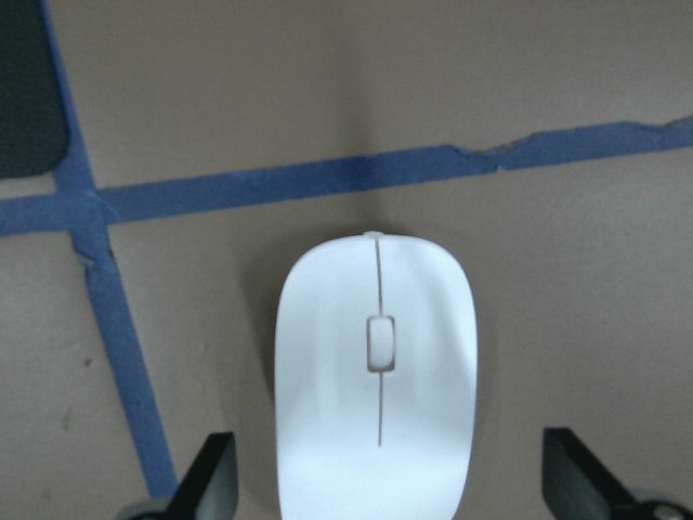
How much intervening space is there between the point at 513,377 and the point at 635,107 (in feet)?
0.30

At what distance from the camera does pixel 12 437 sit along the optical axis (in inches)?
6.13

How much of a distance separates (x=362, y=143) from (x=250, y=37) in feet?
0.13

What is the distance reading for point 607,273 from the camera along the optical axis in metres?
0.16

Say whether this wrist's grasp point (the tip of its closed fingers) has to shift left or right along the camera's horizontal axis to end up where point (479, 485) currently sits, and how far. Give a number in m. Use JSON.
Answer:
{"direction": "right", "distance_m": 0.036}

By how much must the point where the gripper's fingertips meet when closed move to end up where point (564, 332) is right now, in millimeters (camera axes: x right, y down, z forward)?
(60, -34, 7)

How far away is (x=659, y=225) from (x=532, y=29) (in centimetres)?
7.5

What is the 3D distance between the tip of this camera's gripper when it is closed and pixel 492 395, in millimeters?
41

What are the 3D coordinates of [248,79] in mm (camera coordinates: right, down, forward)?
(-26, -47, 130)

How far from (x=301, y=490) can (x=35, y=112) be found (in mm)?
124

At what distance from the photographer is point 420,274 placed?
0.14 meters

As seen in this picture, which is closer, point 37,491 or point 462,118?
point 462,118

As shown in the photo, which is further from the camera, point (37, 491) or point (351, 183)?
point (37, 491)

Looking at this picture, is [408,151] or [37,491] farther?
[37,491]

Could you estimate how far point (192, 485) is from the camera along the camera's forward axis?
0.12m

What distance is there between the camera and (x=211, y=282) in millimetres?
147

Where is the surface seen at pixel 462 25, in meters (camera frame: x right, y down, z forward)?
(0.030, -0.062, 0.132)

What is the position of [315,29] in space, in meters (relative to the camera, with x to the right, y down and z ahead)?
(-0.008, -0.059, 0.128)

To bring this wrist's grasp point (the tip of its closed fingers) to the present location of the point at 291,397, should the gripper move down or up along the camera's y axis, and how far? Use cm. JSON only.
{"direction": "up", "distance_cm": 2.0}

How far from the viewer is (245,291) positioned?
0.15 m

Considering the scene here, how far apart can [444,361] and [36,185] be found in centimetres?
11.9

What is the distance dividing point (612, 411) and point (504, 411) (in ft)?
0.14

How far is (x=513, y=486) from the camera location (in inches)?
7.38

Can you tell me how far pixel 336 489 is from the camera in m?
0.15

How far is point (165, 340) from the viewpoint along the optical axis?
0.15 m
